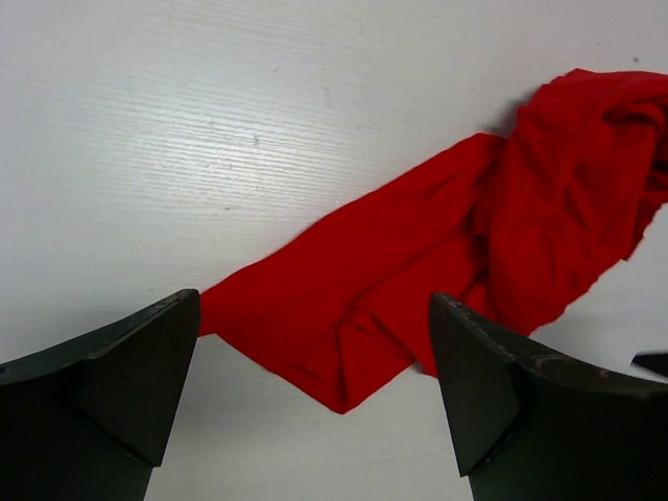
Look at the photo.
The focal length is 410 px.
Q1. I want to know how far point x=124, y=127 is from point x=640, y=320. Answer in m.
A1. They're about 0.531 metres apart.

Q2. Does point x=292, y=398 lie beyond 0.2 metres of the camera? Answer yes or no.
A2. yes

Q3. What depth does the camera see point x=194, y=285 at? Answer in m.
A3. Around 0.279 metres.

